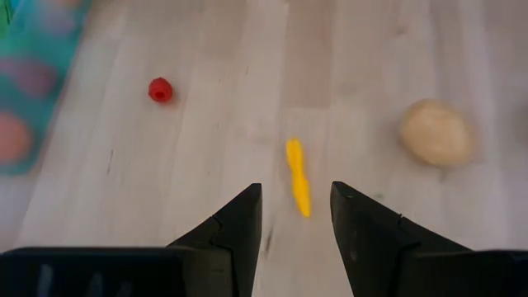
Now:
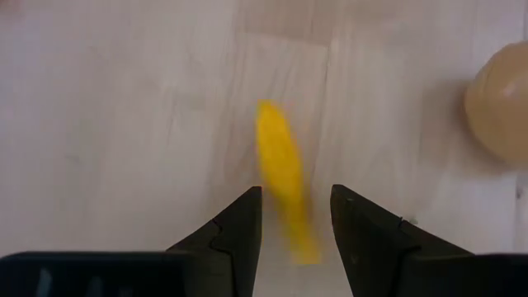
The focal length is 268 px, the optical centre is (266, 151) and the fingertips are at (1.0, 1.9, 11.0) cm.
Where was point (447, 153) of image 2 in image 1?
[393, 160]
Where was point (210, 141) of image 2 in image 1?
[270, 162]
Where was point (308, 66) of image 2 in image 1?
[318, 120]
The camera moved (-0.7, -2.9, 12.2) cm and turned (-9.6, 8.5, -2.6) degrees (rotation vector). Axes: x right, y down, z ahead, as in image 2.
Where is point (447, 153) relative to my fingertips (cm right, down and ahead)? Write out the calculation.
Same point in image 1: (393, 160)
Lens distortion: small
With the camera's turn undone = (393, 160) rotated by (9.6, -8.5, 2.6) degrees = (348, 120)
Disparity in x = 348 − 447 = -99 px
Pixels from centre = 348 − 266 = 82 px
Depth = (focal length × move right − pixels from centre × move ahead) / disparity = (268 × (-0.7) − 82 × 12.2) / (-99) = (-187.6 − 1000.4) / (-99) = -1188 / (-99) = 12.0 cm
Right of the camera = (x − centre x) × depth / focal length = (447 − 266) × 12.0 / 268 = 8.1 cm
Down from the camera = (y − centre y) × depth / focal length = (153 − 151) × 12.0 / 268 = 0.1 cm
From the fingertips = (right, down, depth) − fingertips = (8.1, 0.1, 12.0) − (1.0, 1.9, 11.0) = (7.1, -1.8, 1.0) cm
Would the fingertips close on that exact spot? no
